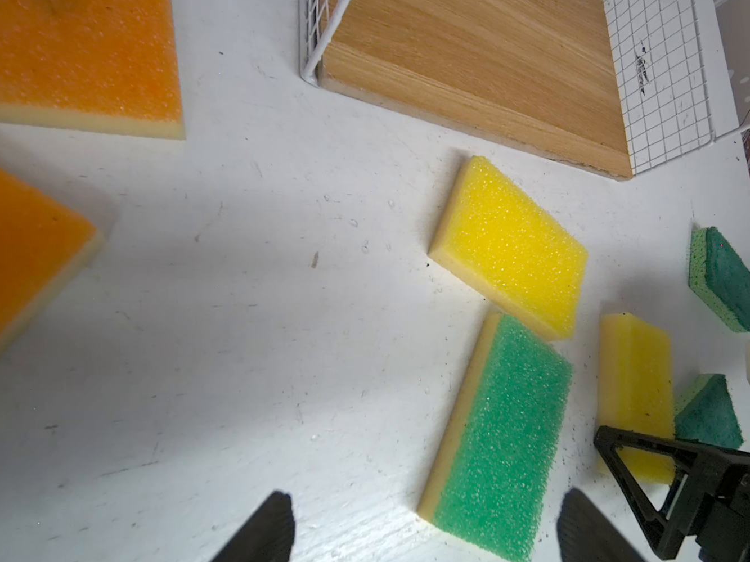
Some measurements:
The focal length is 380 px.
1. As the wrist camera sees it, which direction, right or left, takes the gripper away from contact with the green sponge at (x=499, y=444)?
left
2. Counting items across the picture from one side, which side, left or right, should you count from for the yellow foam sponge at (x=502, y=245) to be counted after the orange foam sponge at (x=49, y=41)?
left
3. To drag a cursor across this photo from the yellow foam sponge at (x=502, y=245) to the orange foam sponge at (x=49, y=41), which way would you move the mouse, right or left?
left
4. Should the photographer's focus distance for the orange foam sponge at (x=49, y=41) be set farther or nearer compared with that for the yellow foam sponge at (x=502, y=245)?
nearer
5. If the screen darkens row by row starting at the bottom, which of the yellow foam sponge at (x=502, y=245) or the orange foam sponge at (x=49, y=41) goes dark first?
the yellow foam sponge
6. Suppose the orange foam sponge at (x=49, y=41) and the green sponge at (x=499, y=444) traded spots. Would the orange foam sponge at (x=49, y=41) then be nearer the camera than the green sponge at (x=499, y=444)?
no
